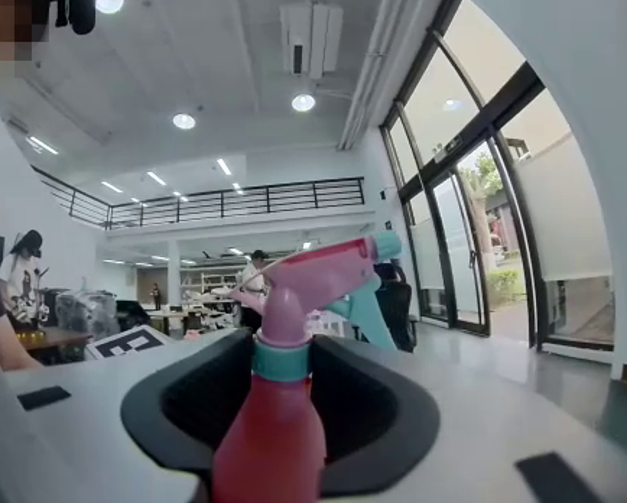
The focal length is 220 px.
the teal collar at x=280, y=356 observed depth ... 0.1 m
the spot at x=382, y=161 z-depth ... 4.2 m
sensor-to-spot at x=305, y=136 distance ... 4.8 m
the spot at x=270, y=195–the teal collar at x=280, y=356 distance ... 5.2 m
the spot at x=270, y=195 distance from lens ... 5.0 m
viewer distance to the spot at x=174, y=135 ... 4.2 m
